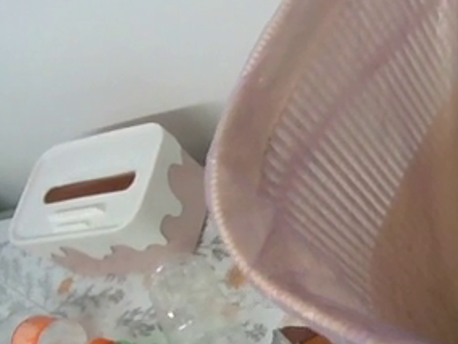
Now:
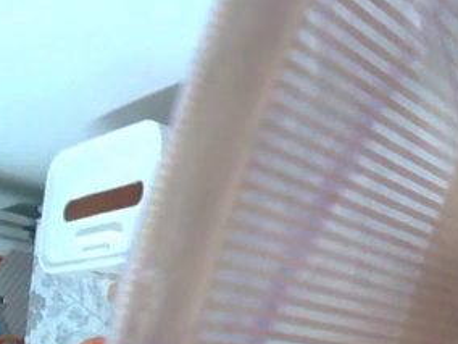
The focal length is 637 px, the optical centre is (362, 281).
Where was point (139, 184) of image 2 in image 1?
[131, 174]
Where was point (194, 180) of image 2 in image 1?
[310, 8]
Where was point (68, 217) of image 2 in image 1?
[48, 200]
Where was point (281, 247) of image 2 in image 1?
[343, 83]
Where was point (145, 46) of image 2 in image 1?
[165, 62]
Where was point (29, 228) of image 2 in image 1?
out of view
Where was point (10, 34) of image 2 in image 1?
[51, 27]
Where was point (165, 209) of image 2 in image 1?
[291, 17]
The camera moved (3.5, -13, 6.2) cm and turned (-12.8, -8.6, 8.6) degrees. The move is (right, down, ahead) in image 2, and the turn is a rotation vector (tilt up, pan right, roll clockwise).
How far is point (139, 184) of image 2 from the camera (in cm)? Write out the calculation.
In image 1: (131, 174)
Lens distortion: small
Without the rotation = (131, 174) rotated by (12.8, 8.6, -8.6) degrees = (200, 58)
Shift in y = 58 - 184 = -126 px
Pixels from centre = 58 - 281 = -223 px
Depth = (focal length · move down - pixels from centre · move ahead) / shift = (637 · (-13) - (-223) · 6.2) / (-126) = (-8281 - (-1382.6)) / (-126) = -6898.4 / (-126) = 54.7 cm
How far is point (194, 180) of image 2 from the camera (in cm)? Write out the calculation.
In image 1: (310, 8)
Lens distortion: small
Without the rotation = (310, 8) rotated by (12.8, 8.6, -8.6) degrees = (348, -173)
Shift in y = -173 - 180 = -353 px
Pixels from centre = -173 - 281 = -454 px
Depth = (focal length · move down - pixels from centre · move ahead) / shift = (637 · (-13) - (-454) · 6.2) / (-353) = (-8281 - (-2814.8)) / (-353) = -5466.2 / (-353) = 15.5 cm
